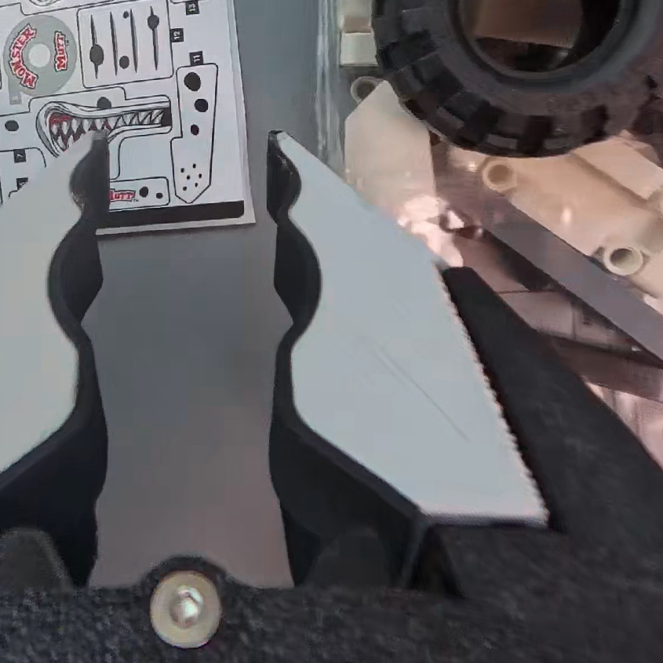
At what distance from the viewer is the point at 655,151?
0.15m

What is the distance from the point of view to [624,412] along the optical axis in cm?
18.2

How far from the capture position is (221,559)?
0.19m

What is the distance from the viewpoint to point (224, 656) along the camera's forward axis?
0.06 m

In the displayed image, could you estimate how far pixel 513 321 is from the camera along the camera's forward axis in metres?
0.09

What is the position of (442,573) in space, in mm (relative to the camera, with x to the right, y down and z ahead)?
(9, 21, 68)

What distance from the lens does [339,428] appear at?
0.251 feet

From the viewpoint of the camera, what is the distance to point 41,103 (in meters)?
0.16

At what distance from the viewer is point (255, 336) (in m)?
0.18

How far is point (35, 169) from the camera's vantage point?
0.17 metres
